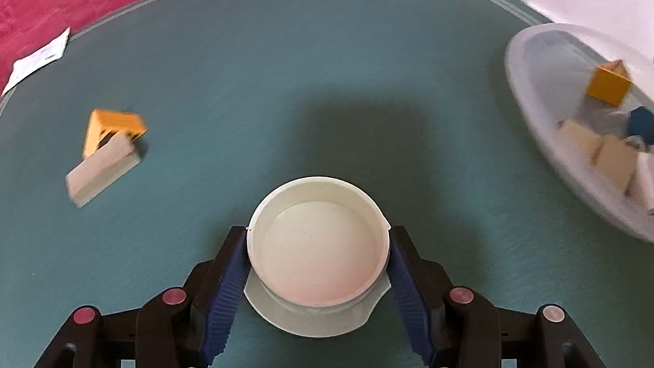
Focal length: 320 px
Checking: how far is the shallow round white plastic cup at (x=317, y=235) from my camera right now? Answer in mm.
Somewhere near 113 mm.

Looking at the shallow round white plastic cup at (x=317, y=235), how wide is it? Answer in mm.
Around 47 mm across.

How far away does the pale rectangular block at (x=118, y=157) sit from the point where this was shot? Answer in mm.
Close to 191 mm.

